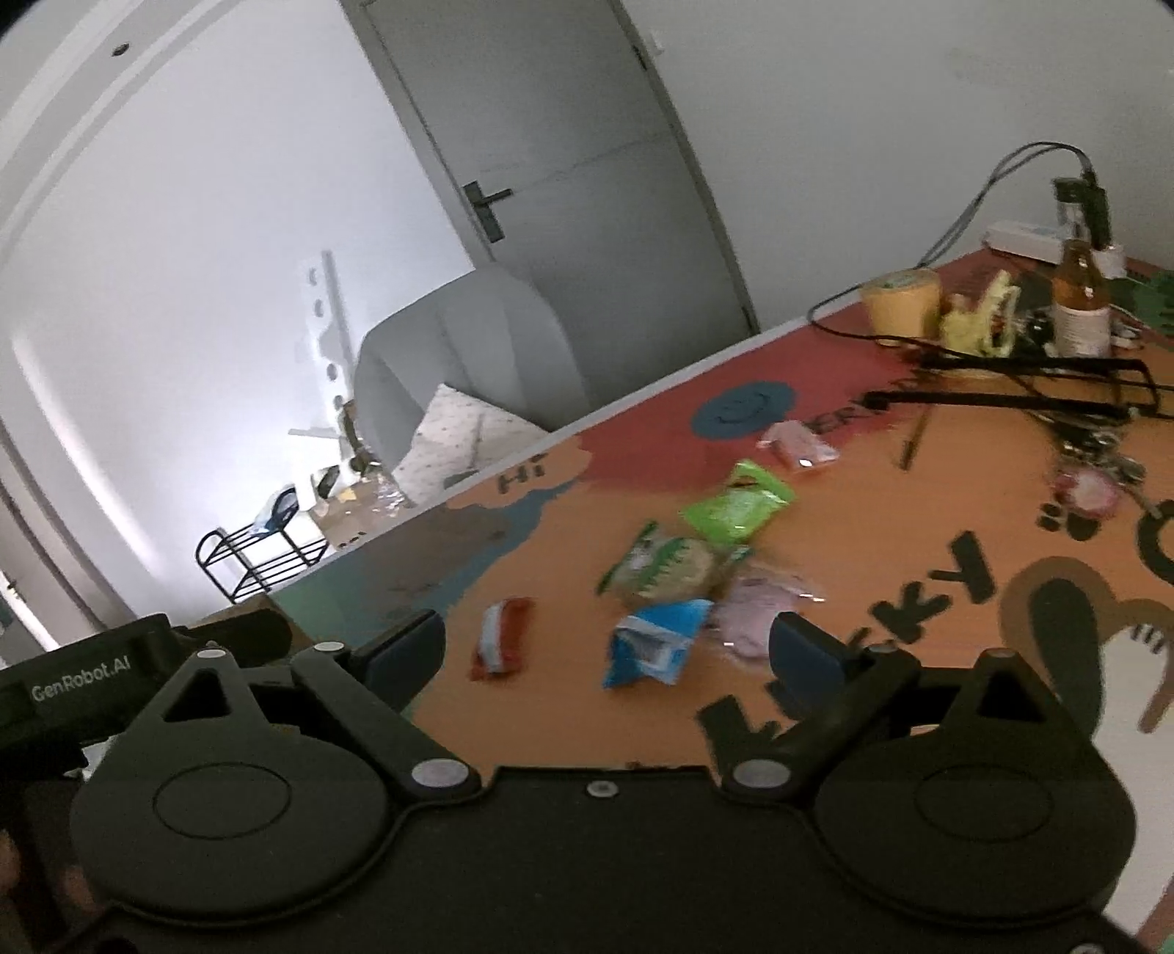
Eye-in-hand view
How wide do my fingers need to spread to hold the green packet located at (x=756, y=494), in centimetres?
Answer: approximately 3.3 centimetres
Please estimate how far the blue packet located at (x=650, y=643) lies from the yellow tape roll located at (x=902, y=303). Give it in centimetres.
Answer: approximately 36.7 centimetres
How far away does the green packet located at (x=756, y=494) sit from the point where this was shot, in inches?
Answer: approximately 12.9 inches
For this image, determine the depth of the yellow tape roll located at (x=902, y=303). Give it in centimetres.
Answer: approximately 40.8 centimetres
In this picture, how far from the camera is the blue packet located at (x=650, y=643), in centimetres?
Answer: approximately 25.8 centimetres
